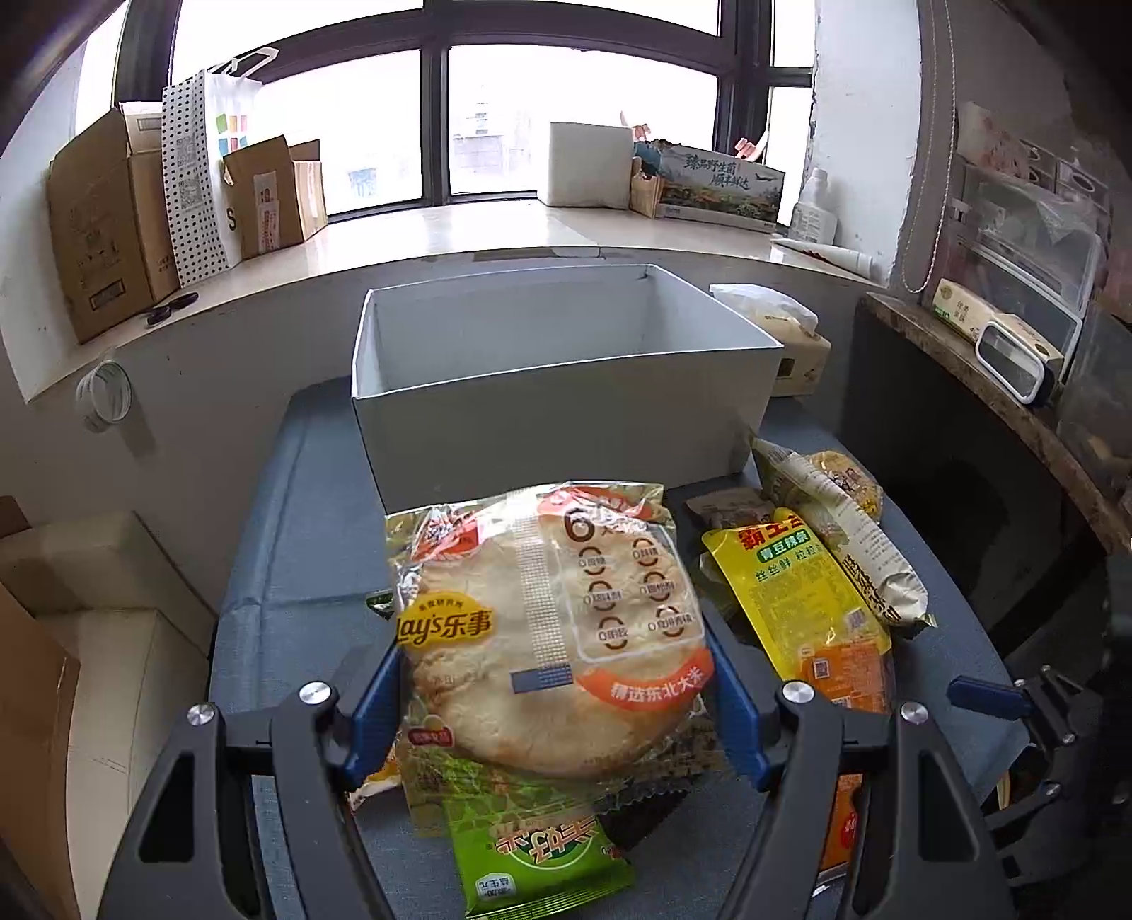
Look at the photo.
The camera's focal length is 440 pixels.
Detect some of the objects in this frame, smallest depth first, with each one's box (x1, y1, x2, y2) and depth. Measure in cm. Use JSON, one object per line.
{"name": "beige snack bag", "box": [752, 437, 936, 632], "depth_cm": 20.5}
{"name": "yellow snack packet", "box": [703, 508, 891, 679], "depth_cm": 21.8}
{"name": "white foam box", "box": [352, 265, 782, 512], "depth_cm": 22.0}
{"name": "beige snack bag", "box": [808, 450, 883, 524], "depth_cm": 32.2}
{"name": "brown cardboard box", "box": [753, 316, 831, 397], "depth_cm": 41.5}
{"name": "brown cardboard box", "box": [224, 135, 328, 259], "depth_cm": 49.8}
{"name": "white plastic bottle", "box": [788, 168, 838, 245], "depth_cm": 61.2}

